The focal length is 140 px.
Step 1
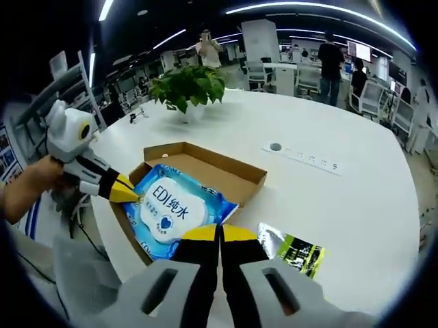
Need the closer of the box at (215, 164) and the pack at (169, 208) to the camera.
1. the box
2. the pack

2. the pack

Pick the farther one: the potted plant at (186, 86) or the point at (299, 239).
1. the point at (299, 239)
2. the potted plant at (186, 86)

2. the potted plant at (186, 86)

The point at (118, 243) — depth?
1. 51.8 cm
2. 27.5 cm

2. 27.5 cm

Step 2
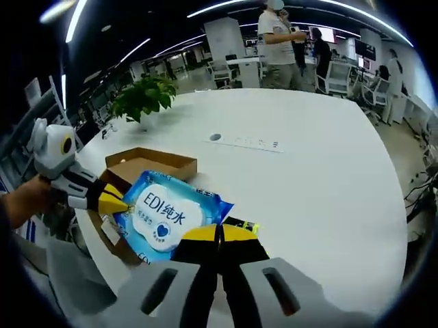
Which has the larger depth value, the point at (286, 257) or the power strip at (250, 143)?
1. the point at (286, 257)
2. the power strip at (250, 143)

2. the power strip at (250, 143)

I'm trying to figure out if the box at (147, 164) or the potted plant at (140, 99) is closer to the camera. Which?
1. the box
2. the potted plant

1. the box

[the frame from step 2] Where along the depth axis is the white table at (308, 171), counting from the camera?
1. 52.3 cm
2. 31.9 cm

2. 31.9 cm

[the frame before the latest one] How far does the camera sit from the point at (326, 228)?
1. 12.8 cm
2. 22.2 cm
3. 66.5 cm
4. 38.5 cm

2. 22.2 cm

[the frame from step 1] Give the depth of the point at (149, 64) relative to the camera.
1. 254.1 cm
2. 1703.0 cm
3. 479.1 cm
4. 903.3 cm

3. 479.1 cm

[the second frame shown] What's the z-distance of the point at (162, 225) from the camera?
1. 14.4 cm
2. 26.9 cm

1. 14.4 cm

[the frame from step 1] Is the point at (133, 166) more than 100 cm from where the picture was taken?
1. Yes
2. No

2. No

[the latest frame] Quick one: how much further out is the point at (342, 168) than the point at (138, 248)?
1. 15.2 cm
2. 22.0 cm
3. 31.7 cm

1. 15.2 cm

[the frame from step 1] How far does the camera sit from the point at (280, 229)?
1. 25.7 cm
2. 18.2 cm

1. 25.7 cm

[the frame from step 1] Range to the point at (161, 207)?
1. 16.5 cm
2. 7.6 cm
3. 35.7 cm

1. 16.5 cm

